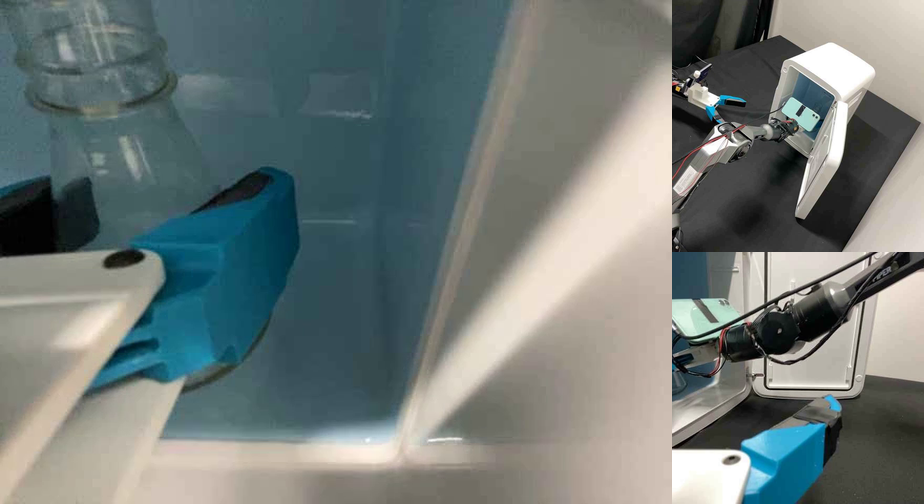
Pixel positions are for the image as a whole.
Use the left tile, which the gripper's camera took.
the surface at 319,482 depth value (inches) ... 6
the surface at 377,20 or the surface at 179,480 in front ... surface at 179,480
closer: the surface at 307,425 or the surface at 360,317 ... surface at 307,425
